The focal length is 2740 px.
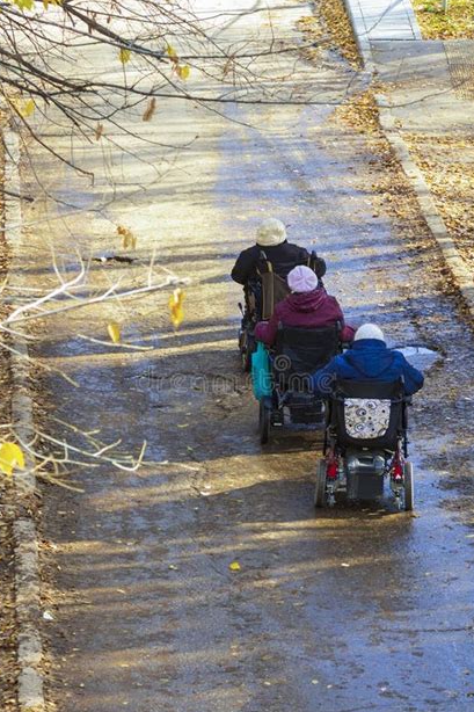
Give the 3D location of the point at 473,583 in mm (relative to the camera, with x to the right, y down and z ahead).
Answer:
(1488, 1433, 17225)

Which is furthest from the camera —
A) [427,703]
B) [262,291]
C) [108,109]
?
[108,109]

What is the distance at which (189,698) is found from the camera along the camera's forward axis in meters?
14.9

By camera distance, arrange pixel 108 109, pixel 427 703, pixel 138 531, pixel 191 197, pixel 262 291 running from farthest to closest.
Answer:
pixel 108 109, pixel 191 197, pixel 262 291, pixel 138 531, pixel 427 703

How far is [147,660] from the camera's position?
1565 cm

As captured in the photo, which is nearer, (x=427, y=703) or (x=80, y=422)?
(x=427, y=703)

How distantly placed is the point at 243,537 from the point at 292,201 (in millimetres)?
15214

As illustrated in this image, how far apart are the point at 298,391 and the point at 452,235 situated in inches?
405

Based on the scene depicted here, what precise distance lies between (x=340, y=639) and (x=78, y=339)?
32.0 feet

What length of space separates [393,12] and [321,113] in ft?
30.9

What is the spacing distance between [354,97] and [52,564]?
2483 cm

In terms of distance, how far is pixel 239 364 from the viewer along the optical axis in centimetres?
2419

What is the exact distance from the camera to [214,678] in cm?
1525

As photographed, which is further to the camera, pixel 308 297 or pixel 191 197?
pixel 191 197

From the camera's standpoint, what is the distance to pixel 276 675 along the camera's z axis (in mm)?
15278

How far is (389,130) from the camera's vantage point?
38.6 m

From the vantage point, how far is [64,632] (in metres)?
16.2

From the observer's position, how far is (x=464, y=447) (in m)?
21.0

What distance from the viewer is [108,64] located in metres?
45.7

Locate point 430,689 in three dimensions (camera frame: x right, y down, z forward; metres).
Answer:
(1.06, 1.82, 14.93)

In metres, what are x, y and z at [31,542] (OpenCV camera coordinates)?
(-1.34, 1.22, 17.93)

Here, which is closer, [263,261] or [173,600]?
[173,600]

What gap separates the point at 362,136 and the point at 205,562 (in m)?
21.3
